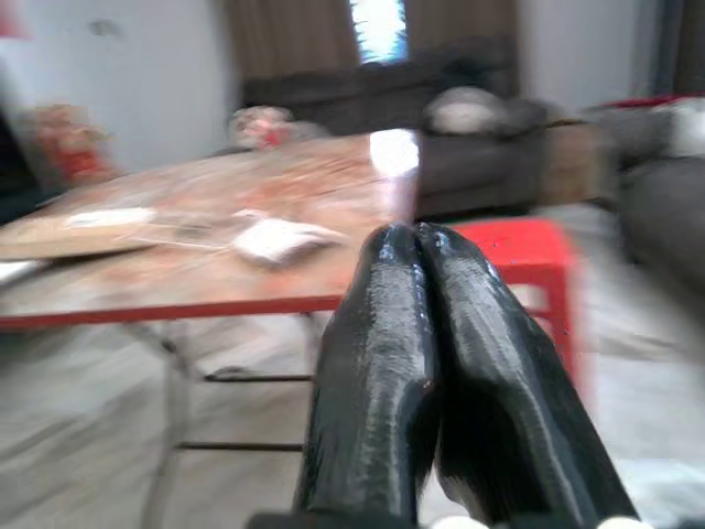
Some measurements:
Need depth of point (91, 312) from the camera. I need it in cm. Looks like 47.0 cm.
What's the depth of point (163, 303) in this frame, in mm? Around 451 mm.
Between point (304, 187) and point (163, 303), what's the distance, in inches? The distance is about 14.7 in.
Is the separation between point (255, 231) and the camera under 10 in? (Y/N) N
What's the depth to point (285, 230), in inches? Looks like 20.8 in.
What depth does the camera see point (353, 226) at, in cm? The camera is 55.7 cm from point (353, 226).
